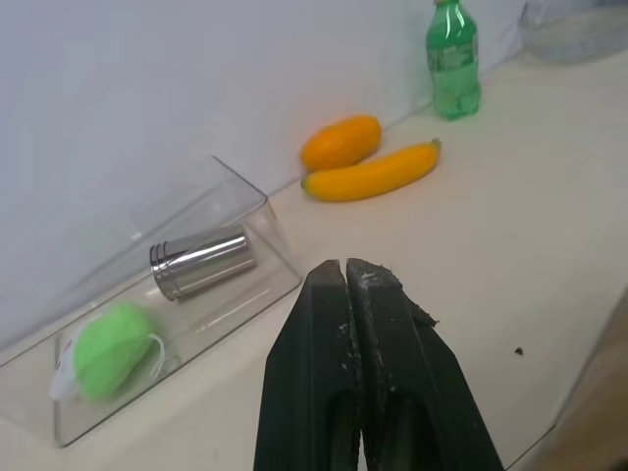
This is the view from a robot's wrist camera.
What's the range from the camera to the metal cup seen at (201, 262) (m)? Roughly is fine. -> 0.37 metres
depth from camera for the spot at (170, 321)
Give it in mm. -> 366 millimetres
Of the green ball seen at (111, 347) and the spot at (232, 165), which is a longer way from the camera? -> The spot at (232, 165)
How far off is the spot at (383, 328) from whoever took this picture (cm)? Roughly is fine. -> 7 centimetres
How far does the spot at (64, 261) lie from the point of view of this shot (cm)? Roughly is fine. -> 42 centimetres
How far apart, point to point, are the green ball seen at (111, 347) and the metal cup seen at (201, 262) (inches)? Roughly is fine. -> 4 inches
